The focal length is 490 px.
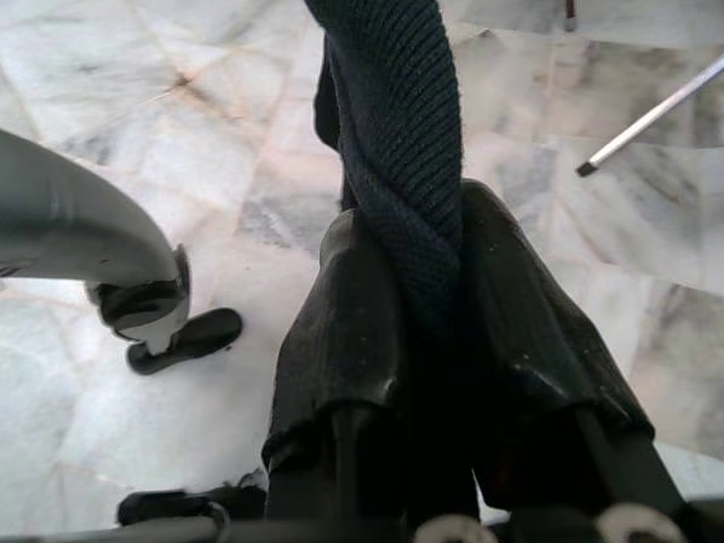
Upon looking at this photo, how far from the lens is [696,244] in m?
0.973

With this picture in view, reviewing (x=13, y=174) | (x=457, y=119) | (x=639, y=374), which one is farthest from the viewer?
(x=639, y=374)

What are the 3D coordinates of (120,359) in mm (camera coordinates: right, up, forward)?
(-406, -148, 822)

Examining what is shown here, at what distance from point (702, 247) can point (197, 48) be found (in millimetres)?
1155

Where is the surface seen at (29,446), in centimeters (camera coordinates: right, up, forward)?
(-51.7, -27.3, 76.5)

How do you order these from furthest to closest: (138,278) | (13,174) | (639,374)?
1. (639,374)
2. (138,278)
3. (13,174)

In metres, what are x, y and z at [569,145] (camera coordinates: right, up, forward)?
(0.452, 0.275, 1.047)

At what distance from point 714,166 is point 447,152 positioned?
127.1cm

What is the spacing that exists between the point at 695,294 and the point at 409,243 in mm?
1080

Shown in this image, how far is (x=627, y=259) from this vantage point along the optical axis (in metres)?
0.949

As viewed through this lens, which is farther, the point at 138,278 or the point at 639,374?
the point at 639,374

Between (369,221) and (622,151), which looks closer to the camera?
(369,221)

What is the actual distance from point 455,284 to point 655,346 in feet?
3.246

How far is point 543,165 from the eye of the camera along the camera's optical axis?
102.2 cm

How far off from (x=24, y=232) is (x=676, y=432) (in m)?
0.969

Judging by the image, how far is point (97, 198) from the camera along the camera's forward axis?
36.4 centimetres

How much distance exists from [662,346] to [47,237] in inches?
37.94

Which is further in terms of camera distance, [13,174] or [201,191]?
[201,191]

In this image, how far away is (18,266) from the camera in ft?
1.077

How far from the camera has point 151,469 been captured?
2.485 feet

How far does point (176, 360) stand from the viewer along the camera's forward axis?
2.641 ft

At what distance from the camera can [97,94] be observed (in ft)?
3.383

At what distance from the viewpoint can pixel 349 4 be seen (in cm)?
6.1
